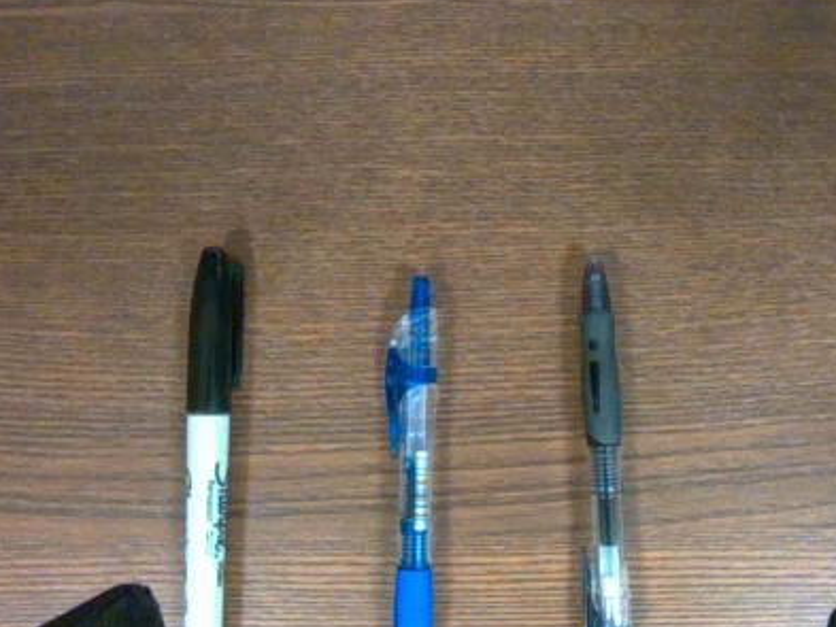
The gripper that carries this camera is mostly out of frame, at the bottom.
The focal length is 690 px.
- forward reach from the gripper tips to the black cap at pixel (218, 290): 12.7cm
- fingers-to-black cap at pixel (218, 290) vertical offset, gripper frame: Up: 0.4cm
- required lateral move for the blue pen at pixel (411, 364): Left
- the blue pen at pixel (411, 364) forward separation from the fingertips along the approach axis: 11.8cm
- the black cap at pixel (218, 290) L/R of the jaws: Left
